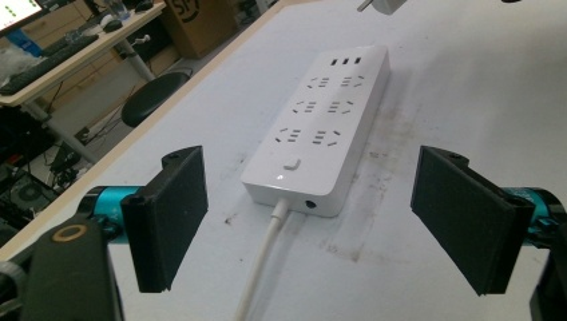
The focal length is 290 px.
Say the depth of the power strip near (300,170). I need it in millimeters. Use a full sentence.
The camera sees the power strip near (300,170) at a depth of 234 mm.
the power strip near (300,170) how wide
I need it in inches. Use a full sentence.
A grasp on the power strip near (300,170) requires a jaw opening of about 3.6 in.
